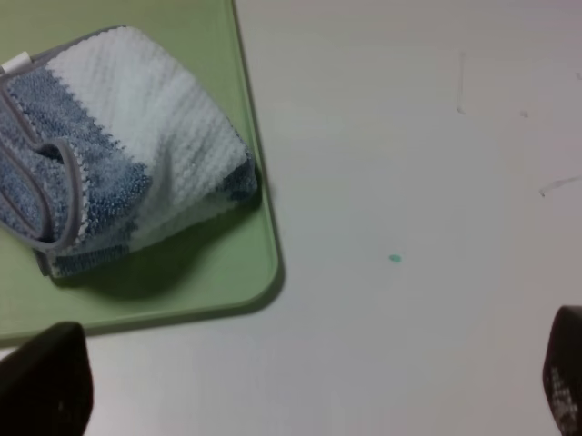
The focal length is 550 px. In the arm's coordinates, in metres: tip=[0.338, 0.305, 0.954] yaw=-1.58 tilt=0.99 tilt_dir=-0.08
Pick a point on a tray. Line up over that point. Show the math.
Tray: pixel (209, 272)
Where the gripper would land: below the image
Offset right in the image ~ -0.039 m
Offset up in the image ~ 0.147 m
Image right, in the arm's axes = (cos(yaw), sin(yaw)) = (cos(-1.58), sin(-1.58)) = (-0.009, -1.000)
Image up, in the arm's axes = (-sin(yaw), cos(yaw)) = (1.000, -0.009)
Move = offset right * image right + offset up * image up = -0.039 * (-0.009, -1.000) + 0.147 * (1.000, -0.009) = (0.147, 0.038) m
Goal = tip + move = (0.338, 0.305) + (0.147, 0.038) = (0.485, 0.343) m
Distance to move = sqrt(0.147**2 + 0.038**2) = 0.152 m
Already lined up (within 0.02 m)? 0.152 >= 0.02, so no
